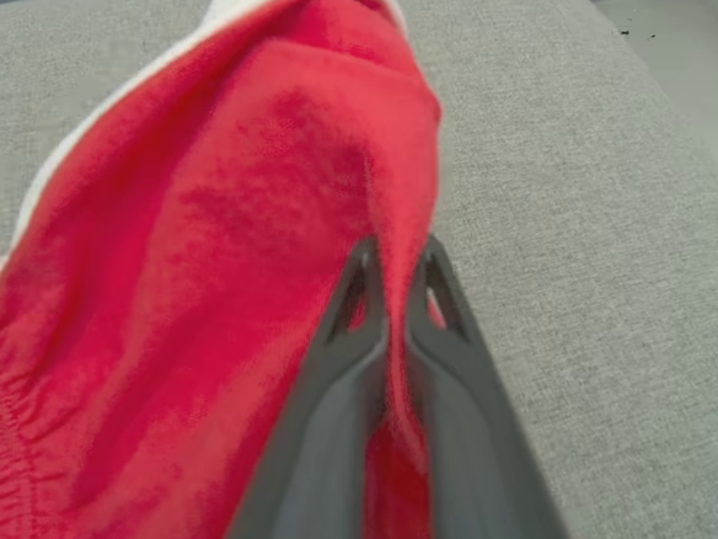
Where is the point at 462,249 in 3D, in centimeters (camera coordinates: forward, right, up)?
(21.0, 3.6, 0.7)

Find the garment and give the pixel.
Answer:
(202, 279)

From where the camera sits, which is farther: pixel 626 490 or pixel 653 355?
pixel 653 355

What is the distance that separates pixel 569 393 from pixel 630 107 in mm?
141

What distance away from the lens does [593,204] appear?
0.224 meters

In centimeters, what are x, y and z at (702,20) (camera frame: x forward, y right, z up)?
(77.5, 46.8, 33.7)

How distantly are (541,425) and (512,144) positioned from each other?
108 mm

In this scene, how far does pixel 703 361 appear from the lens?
19.7cm

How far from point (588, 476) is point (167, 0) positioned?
260 millimetres

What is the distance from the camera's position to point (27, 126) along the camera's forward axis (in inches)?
8.98

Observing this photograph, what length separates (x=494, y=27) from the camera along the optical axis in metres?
0.273

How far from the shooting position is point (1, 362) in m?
0.152

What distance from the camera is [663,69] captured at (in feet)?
2.387

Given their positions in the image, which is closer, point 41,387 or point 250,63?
point 250,63

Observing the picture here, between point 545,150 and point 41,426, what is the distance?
0.192 metres

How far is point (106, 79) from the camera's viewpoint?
0.789 ft

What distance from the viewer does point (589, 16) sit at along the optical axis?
304 millimetres

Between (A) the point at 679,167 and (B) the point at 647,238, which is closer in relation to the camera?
(B) the point at 647,238
